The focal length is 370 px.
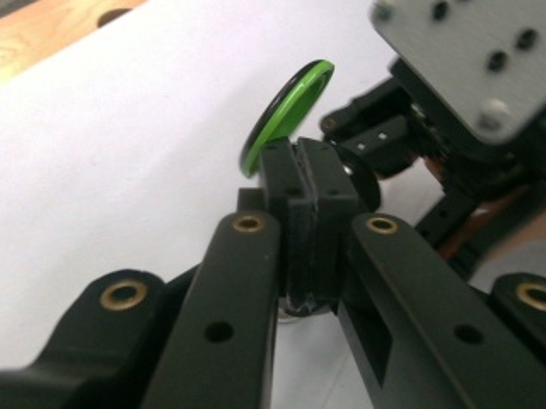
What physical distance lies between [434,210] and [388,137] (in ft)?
0.122

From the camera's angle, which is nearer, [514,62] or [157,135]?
[514,62]

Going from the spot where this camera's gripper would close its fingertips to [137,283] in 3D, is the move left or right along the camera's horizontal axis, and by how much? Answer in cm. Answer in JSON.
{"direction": "left", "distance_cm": 2.8}

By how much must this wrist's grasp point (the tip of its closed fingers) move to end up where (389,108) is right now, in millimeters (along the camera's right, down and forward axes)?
(47, -38, 55)

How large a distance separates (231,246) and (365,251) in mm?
26

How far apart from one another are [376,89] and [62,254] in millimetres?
186

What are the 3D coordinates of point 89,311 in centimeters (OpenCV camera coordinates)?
(-2.9, 1.7, 5.9)

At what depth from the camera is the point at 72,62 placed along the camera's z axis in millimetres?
284

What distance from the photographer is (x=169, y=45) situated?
1.010 ft

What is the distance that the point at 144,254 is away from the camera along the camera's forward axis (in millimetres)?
212

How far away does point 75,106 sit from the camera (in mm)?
262

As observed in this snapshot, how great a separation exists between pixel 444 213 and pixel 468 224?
0.011 meters

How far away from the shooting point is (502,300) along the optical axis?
61 millimetres

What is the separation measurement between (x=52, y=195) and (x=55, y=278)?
0.182 ft

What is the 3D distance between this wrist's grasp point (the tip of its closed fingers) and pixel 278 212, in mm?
22

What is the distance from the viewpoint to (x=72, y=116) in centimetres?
25.7

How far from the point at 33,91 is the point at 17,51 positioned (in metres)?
0.078

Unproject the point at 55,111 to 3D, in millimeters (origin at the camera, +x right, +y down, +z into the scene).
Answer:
(-153, -65, 258)

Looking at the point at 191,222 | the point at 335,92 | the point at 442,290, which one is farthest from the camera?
the point at 335,92

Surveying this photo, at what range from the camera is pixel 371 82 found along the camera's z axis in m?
0.316

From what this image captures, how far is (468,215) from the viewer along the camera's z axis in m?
0.142

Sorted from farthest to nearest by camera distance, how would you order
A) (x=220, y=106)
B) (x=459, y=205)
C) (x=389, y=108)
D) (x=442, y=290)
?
(x=220, y=106)
(x=389, y=108)
(x=459, y=205)
(x=442, y=290)

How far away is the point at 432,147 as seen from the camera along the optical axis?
0.154 m

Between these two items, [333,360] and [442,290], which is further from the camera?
[333,360]

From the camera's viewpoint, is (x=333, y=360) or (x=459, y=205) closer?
(x=459, y=205)

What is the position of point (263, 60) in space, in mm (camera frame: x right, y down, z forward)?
(-8, -122, 313)

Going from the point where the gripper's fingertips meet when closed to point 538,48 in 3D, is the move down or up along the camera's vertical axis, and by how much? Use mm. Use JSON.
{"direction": "up", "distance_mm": 33}
